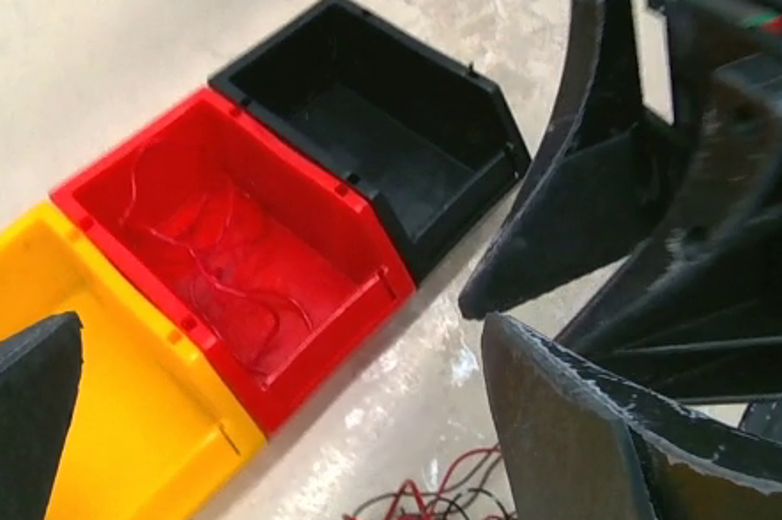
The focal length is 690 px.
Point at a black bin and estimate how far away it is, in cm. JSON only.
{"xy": [398, 119], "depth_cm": 51.1}
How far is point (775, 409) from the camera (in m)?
0.38
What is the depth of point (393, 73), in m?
0.48
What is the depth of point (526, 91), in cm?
52.8
